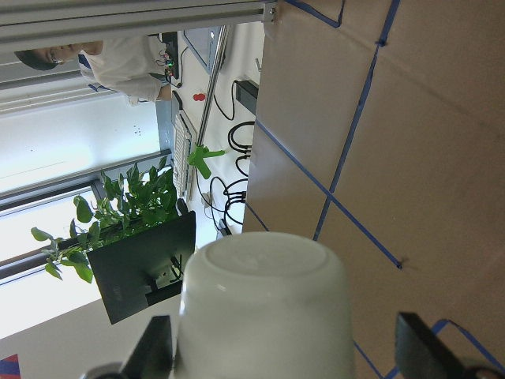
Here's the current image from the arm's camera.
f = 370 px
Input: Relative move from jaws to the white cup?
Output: Approximately 0.8 centimetres left, 2.6 centimetres up and 4.5 centimetres back.
